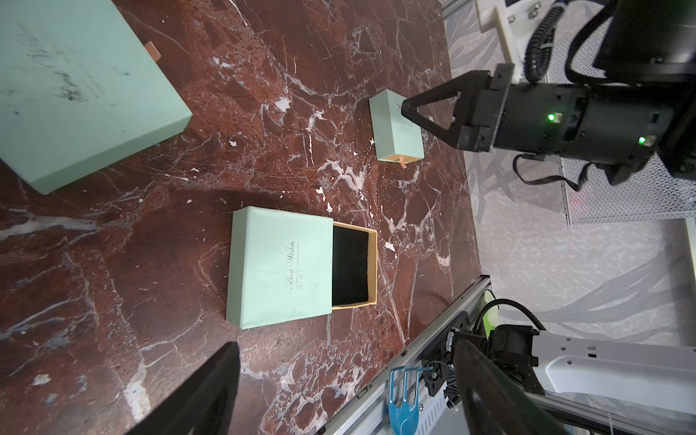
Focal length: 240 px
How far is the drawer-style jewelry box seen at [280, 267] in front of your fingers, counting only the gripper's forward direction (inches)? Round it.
4

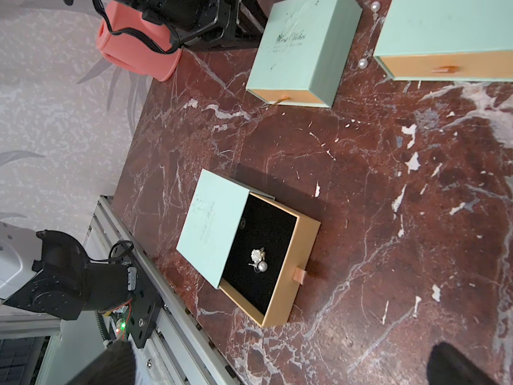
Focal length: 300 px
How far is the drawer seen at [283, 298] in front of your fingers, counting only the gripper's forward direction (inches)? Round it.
5

